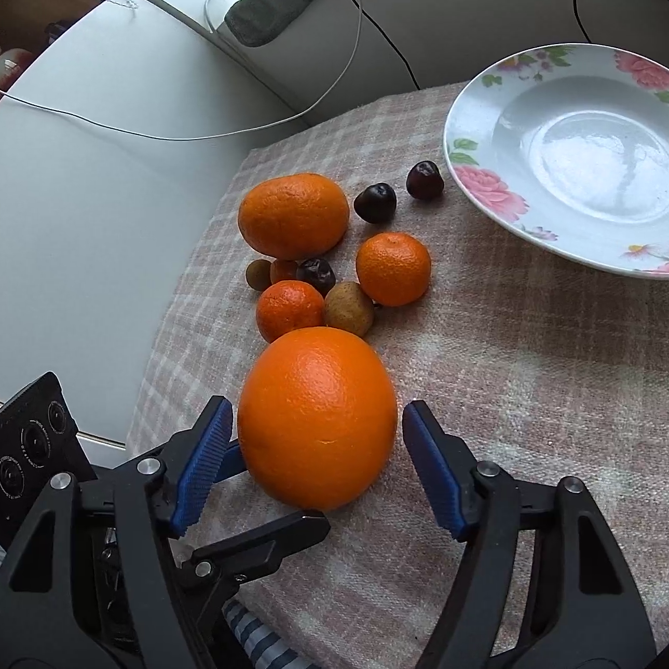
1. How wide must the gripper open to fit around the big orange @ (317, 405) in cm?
5.8
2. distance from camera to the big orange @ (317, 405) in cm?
10.0
